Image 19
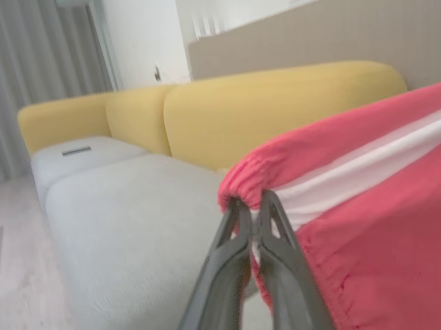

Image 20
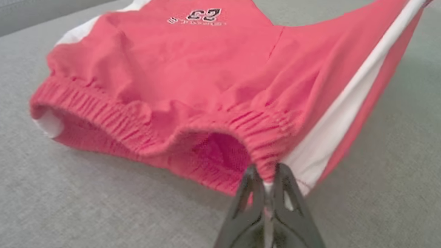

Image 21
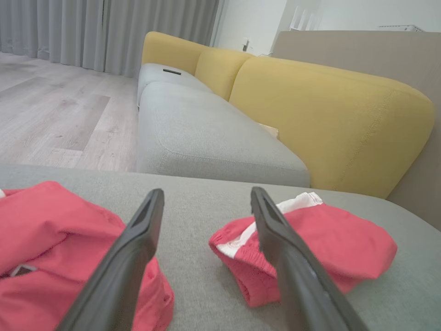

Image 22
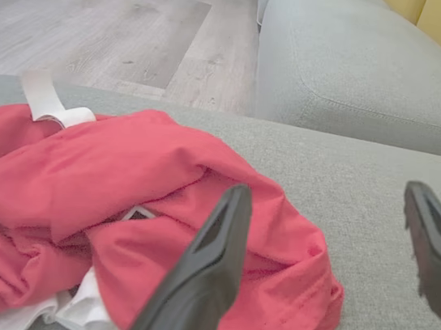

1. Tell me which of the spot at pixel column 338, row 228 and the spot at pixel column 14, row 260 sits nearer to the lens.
spot at pixel column 14, row 260
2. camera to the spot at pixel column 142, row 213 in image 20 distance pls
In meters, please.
0.18
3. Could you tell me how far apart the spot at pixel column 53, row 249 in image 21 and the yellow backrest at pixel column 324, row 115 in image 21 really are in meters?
0.90
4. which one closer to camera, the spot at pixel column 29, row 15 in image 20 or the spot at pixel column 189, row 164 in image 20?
spot at pixel column 189, row 164 in image 20
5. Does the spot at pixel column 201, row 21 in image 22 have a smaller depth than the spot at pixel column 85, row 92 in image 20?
no
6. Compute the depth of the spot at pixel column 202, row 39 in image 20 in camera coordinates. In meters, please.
0.29
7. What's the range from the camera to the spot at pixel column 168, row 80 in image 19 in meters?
2.21
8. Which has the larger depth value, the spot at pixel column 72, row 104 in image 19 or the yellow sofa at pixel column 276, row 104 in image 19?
spot at pixel column 72, row 104 in image 19
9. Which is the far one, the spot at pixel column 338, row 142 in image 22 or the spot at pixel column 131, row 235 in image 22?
spot at pixel column 338, row 142 in image 22
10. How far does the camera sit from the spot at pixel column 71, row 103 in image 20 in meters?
0.18
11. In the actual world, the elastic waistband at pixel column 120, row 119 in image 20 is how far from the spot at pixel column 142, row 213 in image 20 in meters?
0.06
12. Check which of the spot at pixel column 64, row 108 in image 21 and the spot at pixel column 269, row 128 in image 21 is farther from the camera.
spot at pixel column 64, row 108 in image 21
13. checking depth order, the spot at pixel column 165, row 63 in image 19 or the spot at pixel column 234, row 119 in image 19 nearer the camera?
spot at pixel column 234, row 119 in image 19
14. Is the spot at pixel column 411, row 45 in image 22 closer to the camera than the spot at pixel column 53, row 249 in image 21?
no
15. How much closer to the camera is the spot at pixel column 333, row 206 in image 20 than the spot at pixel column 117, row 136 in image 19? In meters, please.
2.31
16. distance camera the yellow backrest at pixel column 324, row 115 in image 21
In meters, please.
0.85
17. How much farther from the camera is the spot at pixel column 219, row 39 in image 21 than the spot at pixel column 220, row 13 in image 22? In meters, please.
0.85
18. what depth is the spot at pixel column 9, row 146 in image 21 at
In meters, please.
0.96
